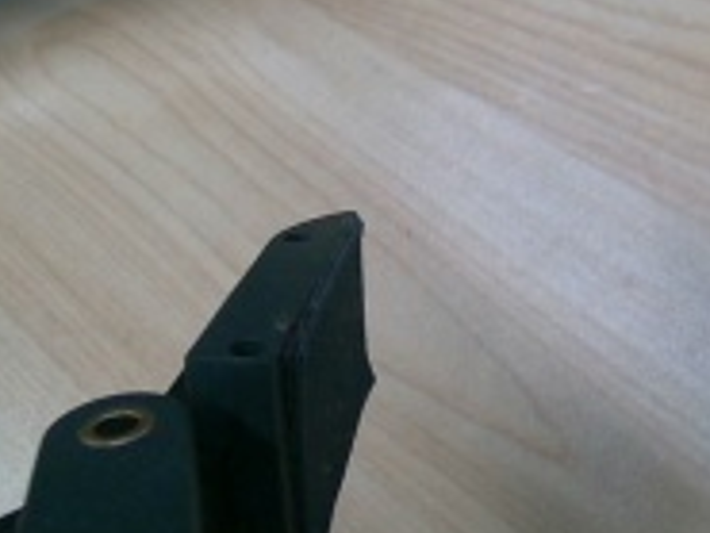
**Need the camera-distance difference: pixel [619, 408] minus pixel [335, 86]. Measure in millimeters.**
-46

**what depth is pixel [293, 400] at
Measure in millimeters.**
75

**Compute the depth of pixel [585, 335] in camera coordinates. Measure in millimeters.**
140

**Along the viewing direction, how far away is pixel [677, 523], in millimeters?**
123

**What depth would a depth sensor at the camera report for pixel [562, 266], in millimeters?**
148

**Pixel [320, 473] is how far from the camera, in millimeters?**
82

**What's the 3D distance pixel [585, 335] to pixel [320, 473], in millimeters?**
73

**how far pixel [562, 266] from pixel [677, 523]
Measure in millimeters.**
48

